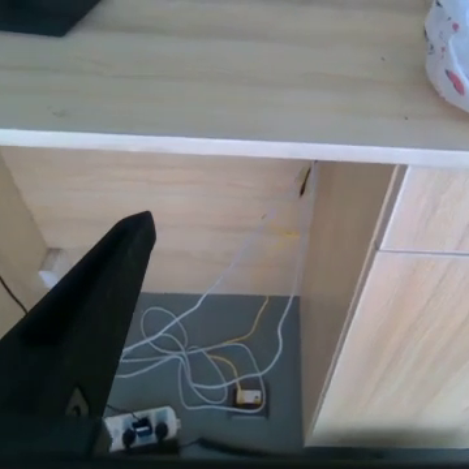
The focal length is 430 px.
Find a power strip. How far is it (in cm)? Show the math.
Location: (160, 416)
Edge pixels: (139, 410), (146, 445)
Apparent size = √((146 - 139)² + (445 - 410)²) = 36 px
True size ≈ 8.8 cm
Depth = focal length × true size / apparent size = 430 × 8.8 / 36 = 105.1 cm
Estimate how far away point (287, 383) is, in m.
1.200
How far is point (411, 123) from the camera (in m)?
0.434
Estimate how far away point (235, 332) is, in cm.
128.1
